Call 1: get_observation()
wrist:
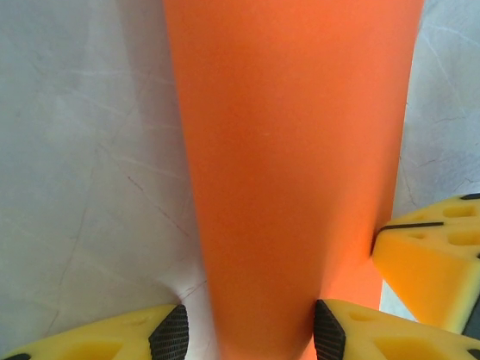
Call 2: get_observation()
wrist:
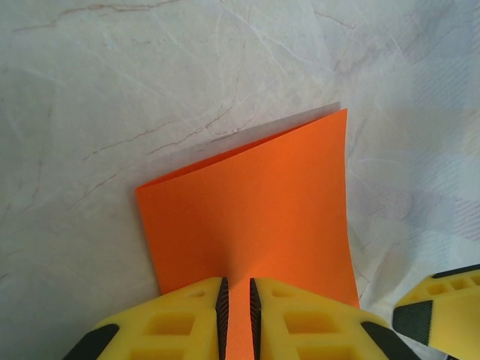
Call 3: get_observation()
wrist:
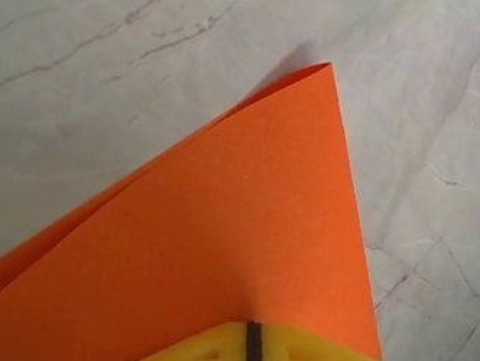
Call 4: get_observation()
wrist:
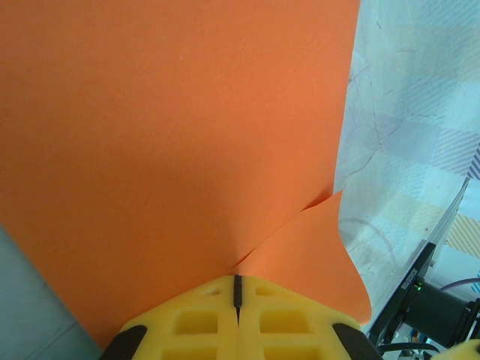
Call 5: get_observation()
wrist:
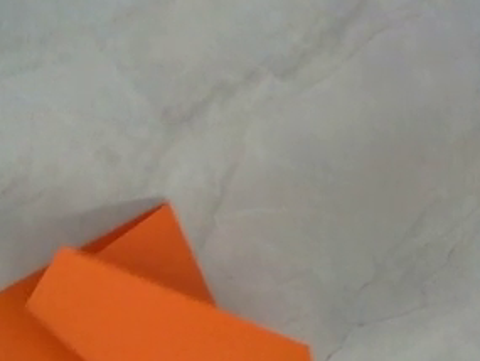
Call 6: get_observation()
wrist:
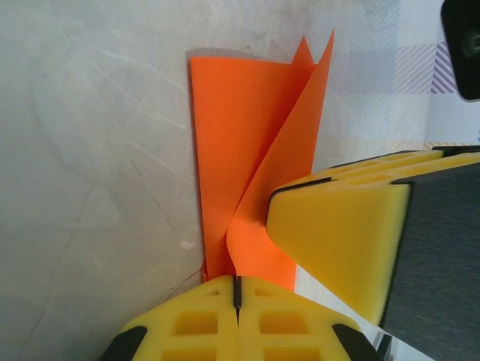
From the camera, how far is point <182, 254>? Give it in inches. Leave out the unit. 3.1
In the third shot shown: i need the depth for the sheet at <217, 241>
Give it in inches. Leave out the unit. 3.2
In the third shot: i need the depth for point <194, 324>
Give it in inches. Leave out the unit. 3.3
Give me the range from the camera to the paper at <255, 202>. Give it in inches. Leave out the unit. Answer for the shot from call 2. 3.8
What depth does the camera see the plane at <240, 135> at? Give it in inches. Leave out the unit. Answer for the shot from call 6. 3.5
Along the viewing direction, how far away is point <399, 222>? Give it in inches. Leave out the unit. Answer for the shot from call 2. 7.5
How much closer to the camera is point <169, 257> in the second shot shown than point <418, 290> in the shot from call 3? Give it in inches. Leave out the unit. 2.1
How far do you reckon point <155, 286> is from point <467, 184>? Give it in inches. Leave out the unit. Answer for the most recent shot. 3.0
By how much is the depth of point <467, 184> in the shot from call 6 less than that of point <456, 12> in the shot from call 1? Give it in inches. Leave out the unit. 2.0
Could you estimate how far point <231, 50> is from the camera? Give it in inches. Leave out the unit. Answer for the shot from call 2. 3.3
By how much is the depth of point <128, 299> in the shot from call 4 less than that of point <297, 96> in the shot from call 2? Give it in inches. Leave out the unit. 1.5
